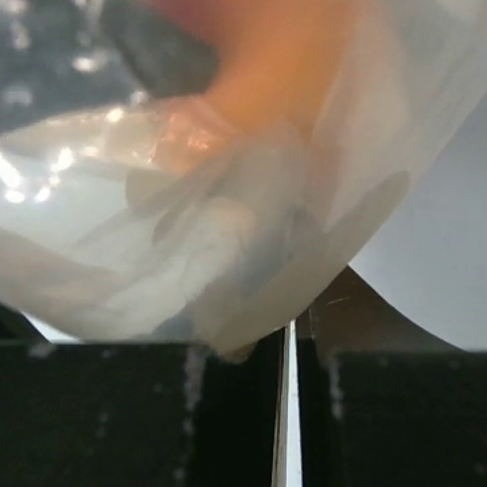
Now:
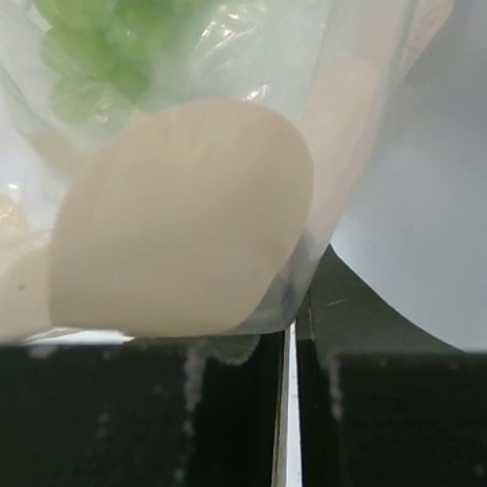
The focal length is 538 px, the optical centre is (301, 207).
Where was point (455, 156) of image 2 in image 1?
out of view
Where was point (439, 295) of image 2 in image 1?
out of view
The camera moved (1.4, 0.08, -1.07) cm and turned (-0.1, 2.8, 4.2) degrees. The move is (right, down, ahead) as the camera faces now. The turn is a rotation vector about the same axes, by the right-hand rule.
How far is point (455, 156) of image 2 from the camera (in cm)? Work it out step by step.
Match in image 1: out of view, so can't triangulate
Depth ≈ 17.0 cm
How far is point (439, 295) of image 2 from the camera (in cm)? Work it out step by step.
Match in image 1: out of view, so can't triangulate
Depth ≈ 17.3 cm
